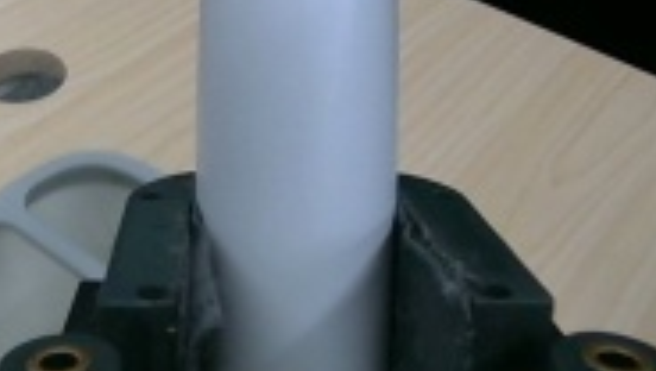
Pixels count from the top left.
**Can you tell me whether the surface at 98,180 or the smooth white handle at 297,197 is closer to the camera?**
the smooth white handle at 297,197

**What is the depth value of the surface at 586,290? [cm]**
36.6 cm

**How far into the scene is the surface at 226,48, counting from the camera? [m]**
0.087 m

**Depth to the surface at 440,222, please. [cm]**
9.1 cm

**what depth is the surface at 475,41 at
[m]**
0.492 m

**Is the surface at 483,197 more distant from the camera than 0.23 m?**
yes

